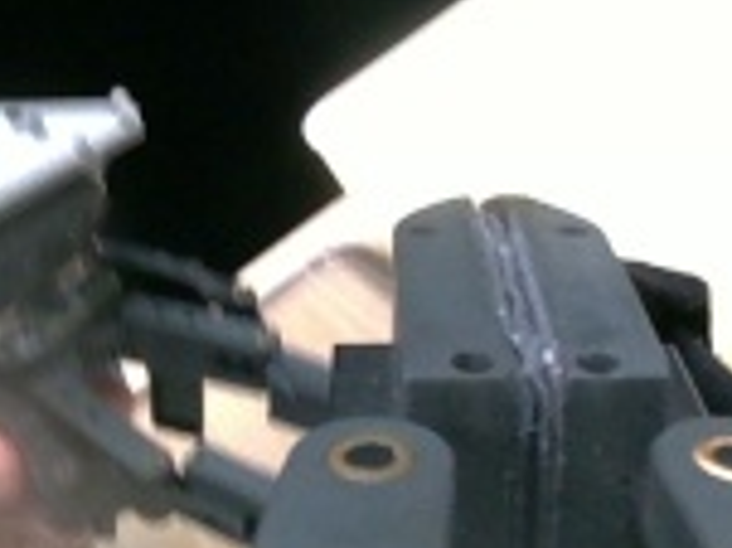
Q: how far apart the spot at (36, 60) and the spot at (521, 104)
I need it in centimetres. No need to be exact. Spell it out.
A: ninety-two centimetres
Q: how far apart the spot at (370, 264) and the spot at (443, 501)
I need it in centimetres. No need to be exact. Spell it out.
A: forty-nine centimetres
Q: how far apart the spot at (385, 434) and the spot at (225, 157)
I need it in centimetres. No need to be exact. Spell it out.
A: one hundred forty-three centimetres
